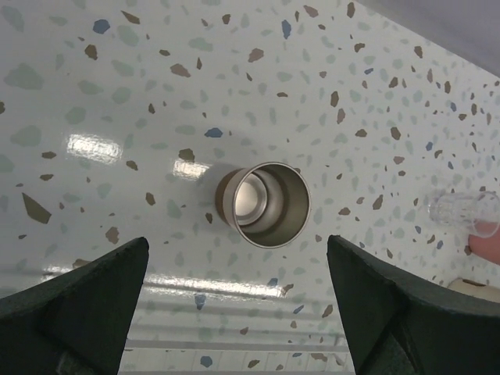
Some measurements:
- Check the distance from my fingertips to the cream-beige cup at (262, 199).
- 21.0 cm
